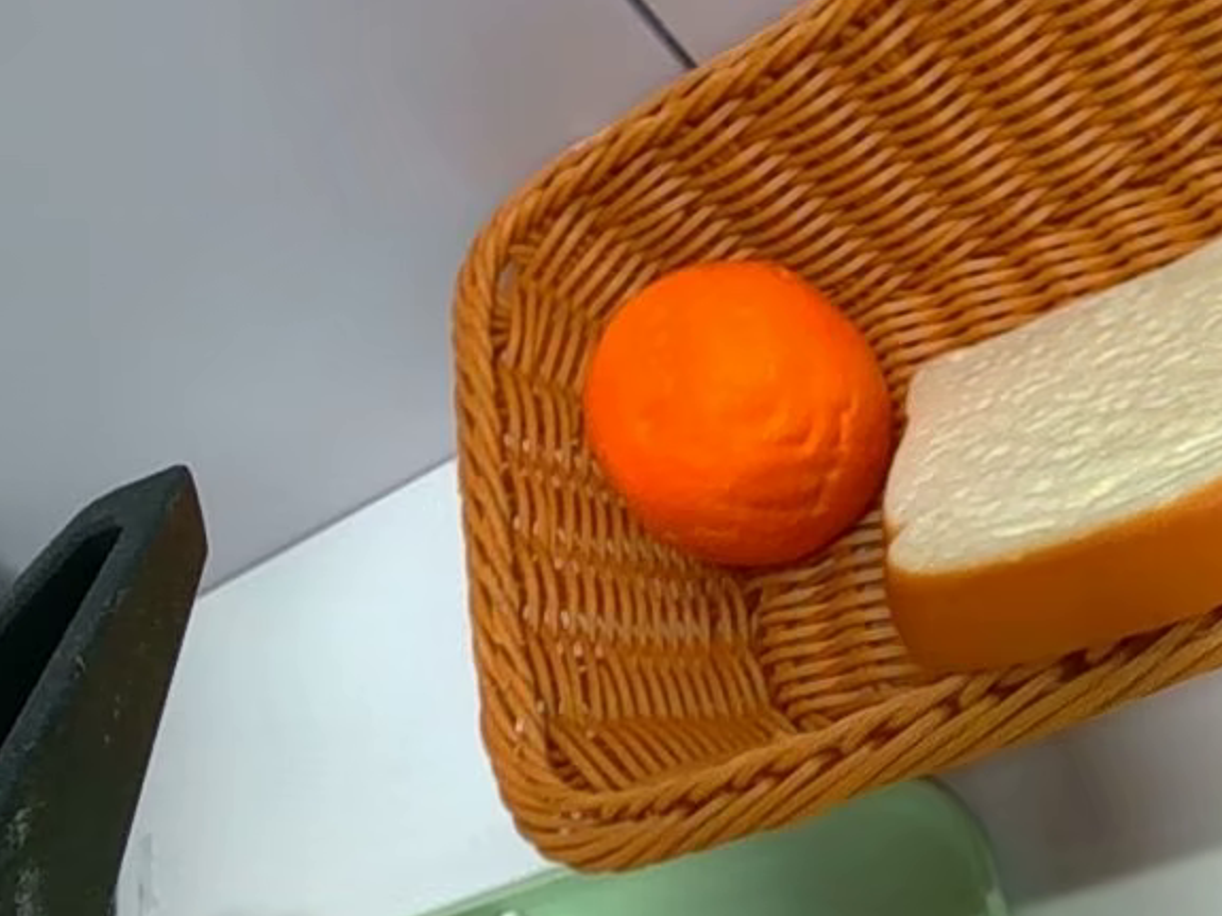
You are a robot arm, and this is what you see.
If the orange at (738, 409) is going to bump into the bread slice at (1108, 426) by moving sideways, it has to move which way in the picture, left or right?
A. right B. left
A. right
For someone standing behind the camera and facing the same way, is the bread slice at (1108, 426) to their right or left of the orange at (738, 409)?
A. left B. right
B. right
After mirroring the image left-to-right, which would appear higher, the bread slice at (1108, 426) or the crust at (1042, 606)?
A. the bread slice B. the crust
A. the bread slice
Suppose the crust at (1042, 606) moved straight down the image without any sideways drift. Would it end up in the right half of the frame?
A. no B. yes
B. yes
